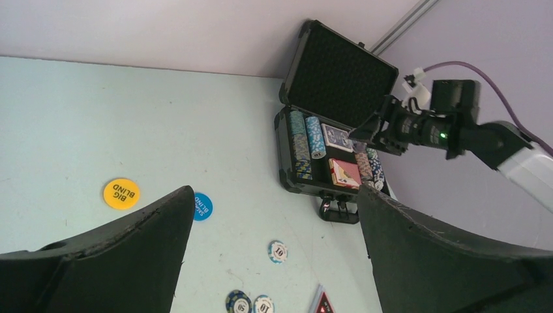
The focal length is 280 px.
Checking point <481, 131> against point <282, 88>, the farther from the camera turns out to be point <282, 88>.
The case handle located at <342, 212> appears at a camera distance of 66.2 cm.
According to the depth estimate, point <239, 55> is 67.2 cm from the camera.
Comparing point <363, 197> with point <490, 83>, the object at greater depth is point <490, 83>.
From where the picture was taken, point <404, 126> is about 52.3 cm away.
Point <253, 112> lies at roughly 68.8 cm from the camera.
